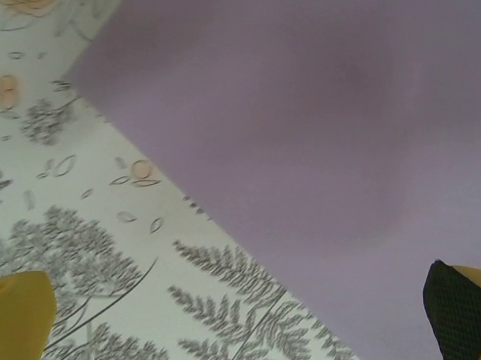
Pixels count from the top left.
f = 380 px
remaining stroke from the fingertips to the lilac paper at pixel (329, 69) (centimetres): 6.2
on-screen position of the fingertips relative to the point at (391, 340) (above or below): above
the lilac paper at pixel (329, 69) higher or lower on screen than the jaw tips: higher
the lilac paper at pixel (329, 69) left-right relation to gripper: right
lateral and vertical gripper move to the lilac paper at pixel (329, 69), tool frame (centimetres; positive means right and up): (3.1, 3.7)
